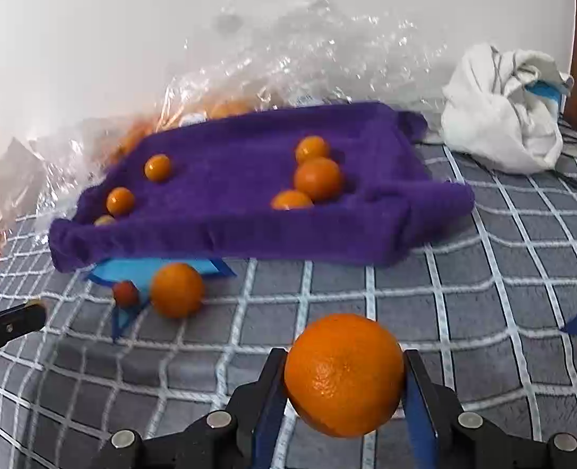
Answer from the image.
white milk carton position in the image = not in the image
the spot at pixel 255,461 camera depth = 6.3 centimeters
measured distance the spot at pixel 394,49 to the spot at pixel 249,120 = 22.2 centimeters
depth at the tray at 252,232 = 23.5 centimeters
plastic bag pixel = 284,52
